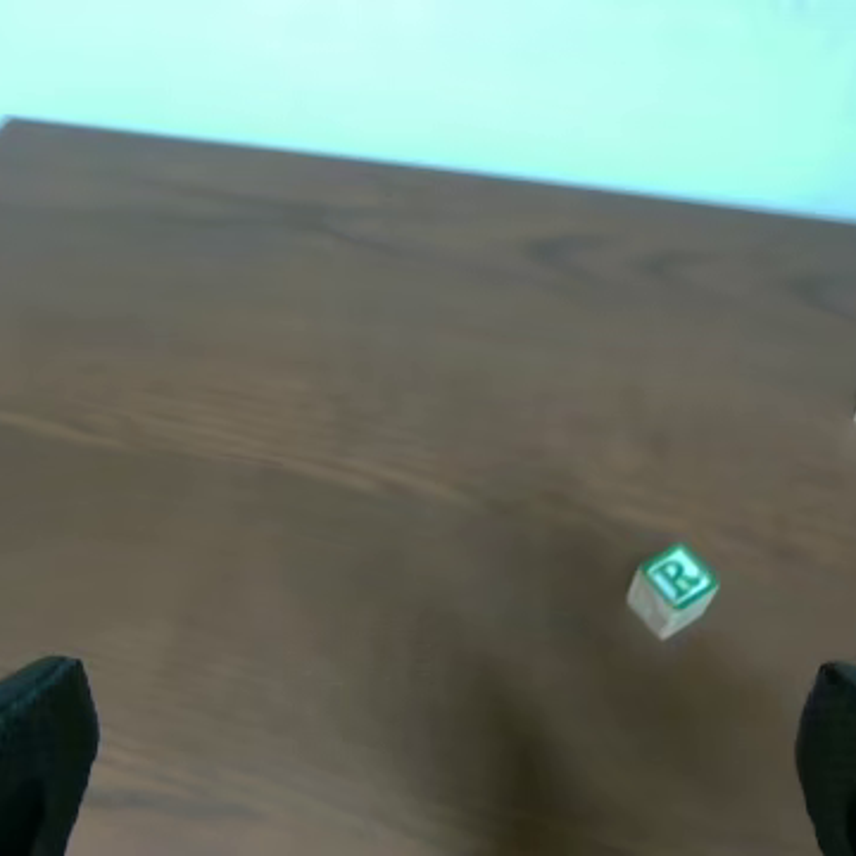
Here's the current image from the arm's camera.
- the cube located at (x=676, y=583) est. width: 4.1 centimeters
